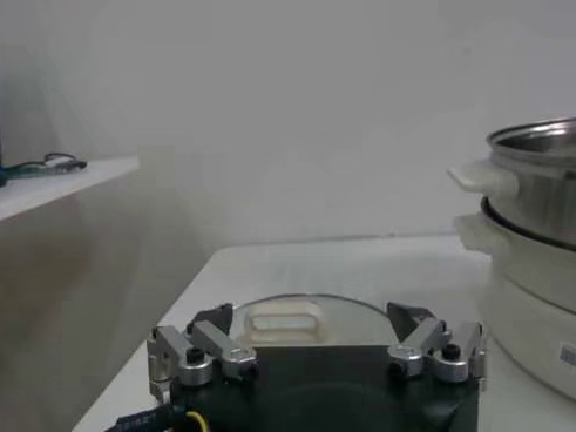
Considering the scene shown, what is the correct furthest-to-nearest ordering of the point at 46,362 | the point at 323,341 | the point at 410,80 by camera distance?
the point at 46,362, the point at 410,80, the point at 323,341

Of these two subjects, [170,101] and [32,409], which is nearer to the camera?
[170,101]

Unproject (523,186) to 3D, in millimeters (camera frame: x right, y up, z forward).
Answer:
(200, 25, 323)

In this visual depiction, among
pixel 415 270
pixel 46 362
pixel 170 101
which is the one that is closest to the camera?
pixel 415 270

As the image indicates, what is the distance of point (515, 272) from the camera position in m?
0.351

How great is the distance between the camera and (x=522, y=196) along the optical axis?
0.327 m

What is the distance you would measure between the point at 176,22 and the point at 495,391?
718 mm

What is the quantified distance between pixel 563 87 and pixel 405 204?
1.037ft

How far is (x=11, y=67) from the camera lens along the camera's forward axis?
749mm

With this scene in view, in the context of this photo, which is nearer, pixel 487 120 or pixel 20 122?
pixel 487 120

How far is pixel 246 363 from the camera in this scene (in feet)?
0.531

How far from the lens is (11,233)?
86.2cm

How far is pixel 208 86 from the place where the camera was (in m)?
0.707

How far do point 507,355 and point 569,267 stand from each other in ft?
0.488

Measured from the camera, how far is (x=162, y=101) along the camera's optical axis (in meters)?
0.727

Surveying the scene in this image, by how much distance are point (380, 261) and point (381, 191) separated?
0.143 m

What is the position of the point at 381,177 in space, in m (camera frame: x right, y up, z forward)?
(0.174, 0.071, 0.715)

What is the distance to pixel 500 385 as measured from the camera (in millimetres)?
362

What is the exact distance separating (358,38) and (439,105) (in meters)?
0.179

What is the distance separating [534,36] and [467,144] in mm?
190

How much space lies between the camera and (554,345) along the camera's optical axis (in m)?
0.325

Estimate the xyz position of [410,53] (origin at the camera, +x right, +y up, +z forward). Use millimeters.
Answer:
(204, 272, 643)

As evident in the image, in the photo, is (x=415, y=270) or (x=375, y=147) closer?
(x=415, y=270)
